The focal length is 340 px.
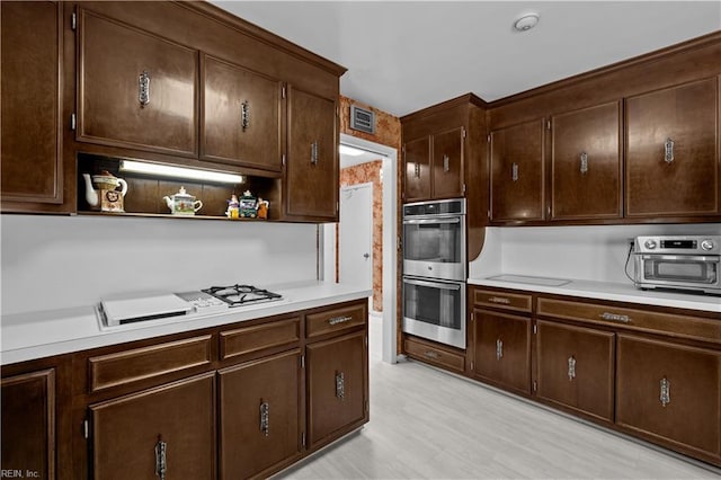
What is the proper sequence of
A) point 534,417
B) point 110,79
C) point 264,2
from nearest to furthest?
1. point 110,79
2. point 264,2
3. point 534,417

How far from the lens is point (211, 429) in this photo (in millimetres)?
1596

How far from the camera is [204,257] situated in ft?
7.06

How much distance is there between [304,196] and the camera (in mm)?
2295

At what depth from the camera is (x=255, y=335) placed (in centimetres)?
173

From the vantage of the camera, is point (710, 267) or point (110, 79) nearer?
point (110, 79)

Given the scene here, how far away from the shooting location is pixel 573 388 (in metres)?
2.47

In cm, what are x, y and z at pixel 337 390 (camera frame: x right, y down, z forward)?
(-14, 94, 212)

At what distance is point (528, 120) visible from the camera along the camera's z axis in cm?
298

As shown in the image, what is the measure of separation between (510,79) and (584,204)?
3.79 ft

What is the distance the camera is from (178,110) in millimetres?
1746

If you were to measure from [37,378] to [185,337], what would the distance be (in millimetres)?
480

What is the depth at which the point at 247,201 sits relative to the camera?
7.19 feet

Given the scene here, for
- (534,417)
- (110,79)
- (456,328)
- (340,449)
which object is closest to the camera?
(110,79)

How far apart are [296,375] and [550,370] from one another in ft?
6.40

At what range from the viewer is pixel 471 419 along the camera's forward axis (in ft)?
8.21

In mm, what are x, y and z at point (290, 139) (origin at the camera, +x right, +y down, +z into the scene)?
(-458, -656, 2207)

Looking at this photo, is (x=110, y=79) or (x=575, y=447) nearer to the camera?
(x=110, y=79)

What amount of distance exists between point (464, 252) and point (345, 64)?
73.4 inches

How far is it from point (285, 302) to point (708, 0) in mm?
2735

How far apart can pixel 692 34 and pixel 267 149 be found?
8.90 feet

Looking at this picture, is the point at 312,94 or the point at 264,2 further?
the point at 312,94

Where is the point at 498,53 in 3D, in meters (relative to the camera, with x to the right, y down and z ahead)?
(0.94, -1.27, 2.32)
